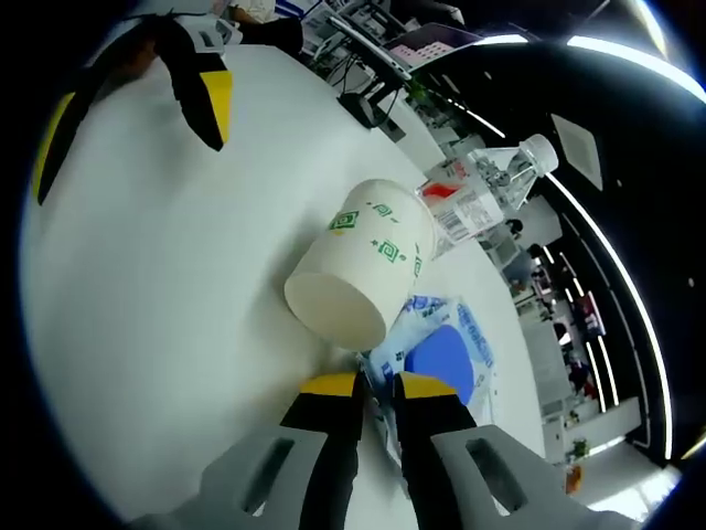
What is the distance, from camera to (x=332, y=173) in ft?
0.769

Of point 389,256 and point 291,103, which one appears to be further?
point 291,103

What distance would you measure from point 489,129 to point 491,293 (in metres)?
5.305

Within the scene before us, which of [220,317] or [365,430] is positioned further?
[365,430]

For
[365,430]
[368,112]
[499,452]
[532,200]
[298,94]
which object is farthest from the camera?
[532,200]

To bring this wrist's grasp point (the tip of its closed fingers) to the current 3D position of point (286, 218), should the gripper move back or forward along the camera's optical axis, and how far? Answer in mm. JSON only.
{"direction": "forward", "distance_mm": 29}

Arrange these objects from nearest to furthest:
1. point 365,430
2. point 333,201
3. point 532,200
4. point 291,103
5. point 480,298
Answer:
point 365,430 → point 333,201 → point 291,103 → point 480,298 → point 532,200

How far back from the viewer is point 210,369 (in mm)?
78

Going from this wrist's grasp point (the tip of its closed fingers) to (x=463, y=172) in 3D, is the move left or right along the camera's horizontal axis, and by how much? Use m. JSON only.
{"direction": "right", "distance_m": 0.053}

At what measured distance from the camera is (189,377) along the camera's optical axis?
2.69 inches

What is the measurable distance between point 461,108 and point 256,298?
5.795m

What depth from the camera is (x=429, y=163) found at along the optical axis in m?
1.874

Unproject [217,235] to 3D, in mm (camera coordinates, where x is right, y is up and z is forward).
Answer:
(-89, 19, 109)

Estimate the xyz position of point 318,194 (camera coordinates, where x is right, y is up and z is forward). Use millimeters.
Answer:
(-52, 66, 198)

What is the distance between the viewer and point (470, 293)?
0.416 m

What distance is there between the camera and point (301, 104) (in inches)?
10.30

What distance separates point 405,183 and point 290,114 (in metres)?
0.246

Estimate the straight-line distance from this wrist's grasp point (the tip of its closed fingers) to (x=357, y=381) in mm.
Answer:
35

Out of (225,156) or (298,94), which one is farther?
(298,94)

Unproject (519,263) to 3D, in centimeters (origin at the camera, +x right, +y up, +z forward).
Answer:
(186.2, 7.9, 265.9)

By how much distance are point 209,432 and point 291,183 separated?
0.182m

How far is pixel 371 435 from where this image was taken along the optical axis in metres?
0.121

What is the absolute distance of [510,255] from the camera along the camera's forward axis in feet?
8.467

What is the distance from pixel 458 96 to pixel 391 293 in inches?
232.09

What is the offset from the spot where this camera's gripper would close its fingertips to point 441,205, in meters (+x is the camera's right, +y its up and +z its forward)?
(0.036, 0.101, 0.033)

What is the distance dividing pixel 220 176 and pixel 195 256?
0.064 meters

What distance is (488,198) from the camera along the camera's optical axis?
0.147 meters
